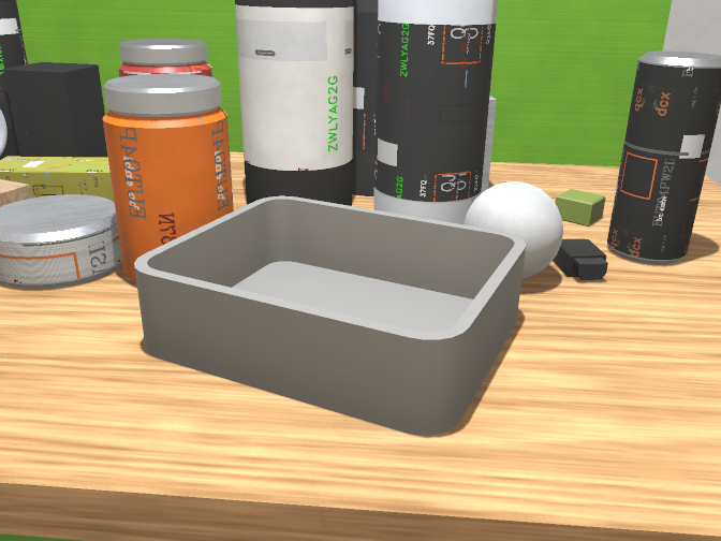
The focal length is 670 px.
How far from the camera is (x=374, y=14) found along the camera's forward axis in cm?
52.3

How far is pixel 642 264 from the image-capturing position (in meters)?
0.451

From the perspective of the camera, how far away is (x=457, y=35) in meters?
0.400

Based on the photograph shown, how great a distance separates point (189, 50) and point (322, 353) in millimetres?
346

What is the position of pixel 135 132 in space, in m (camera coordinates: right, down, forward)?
(-0.121, -0.074, 0.362)

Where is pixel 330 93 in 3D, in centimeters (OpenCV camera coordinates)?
(-2.2, -13.0, 49.3)

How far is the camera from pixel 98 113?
64.8cm

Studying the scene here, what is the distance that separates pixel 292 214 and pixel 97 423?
0.187 meters

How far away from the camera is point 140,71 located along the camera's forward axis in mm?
527

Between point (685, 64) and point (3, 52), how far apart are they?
564 mm

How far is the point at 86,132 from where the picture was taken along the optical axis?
2.076 ft

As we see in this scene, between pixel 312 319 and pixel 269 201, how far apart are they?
15.9 cm

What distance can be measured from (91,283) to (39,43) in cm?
64.6

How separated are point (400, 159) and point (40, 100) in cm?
36.9

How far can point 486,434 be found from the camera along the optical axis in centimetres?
28.0

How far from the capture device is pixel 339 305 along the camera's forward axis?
1.253 ft

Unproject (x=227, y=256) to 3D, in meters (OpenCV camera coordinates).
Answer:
(-0.078, -0.008, 0.392)

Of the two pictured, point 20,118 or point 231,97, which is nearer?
point 20,118

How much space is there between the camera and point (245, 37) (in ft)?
1.583
